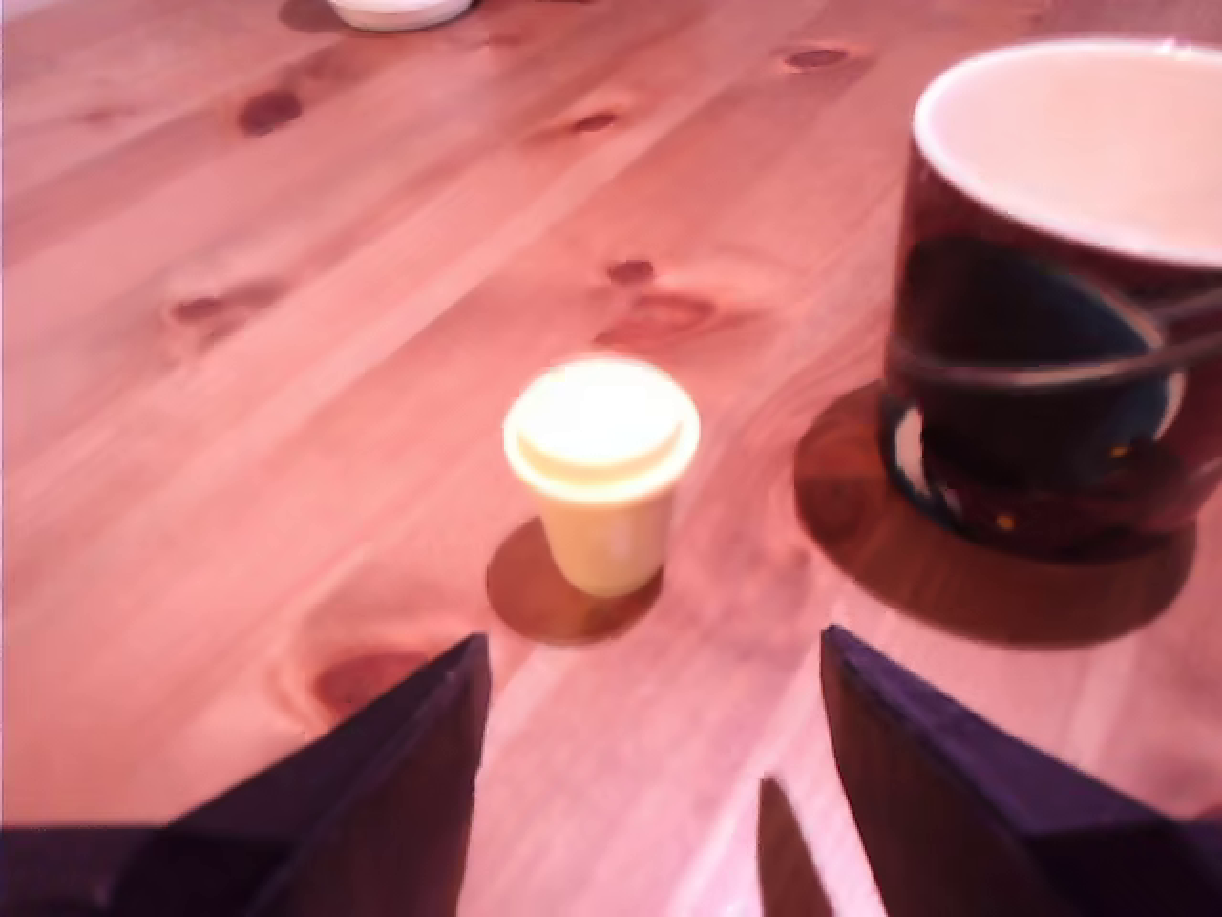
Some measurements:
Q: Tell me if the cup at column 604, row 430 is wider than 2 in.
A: no
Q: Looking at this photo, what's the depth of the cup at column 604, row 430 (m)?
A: roughly 0.153 m
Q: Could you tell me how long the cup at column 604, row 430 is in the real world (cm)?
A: roughly 4.5 cm
